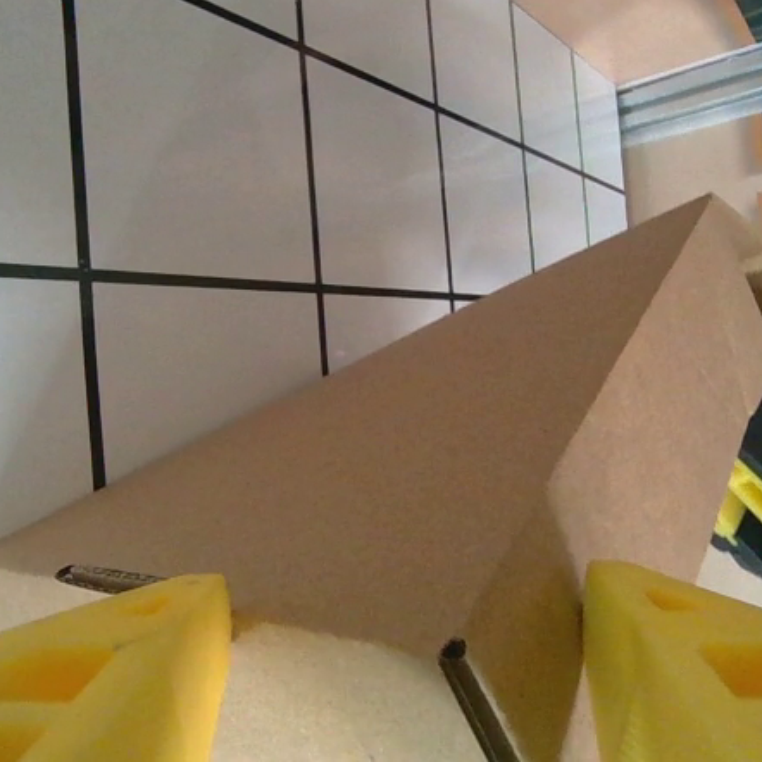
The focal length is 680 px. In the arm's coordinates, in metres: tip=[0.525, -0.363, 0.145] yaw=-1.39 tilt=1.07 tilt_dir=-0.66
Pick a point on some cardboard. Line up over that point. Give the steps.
Cardboard: at (430, 495)
Going straight down, the gripper lands at: (396, 600)
Offset right in the picture ≈ 0.012 m
Offset up in the picture ≈ 0.013 m
Picture right, in the arm's axes = (cos(yaw), sin(yaw)) = (cos(-1.39), sin(-1.39)) = (0.180, -0.984)
Picture up, in the arm's axes = (-sin(yaw), cos(yaw)) = (0.984, 0.180)
Move = offset right × picture right + offset up × picture up = 0.012 × (0.180, -0.984) + 0.013 × (0.984, 0.180) = (0.015, -0.009) m
Target = tip + move = (0.525, -0.363) + (0.015, -0.009) = (0.540, -0.372) m
Distance to move = √(0.015² + (-0.009)²) = 0.017 m
Lined up before moving (within 0.02 m)? 0.017 < 0.02, so yes
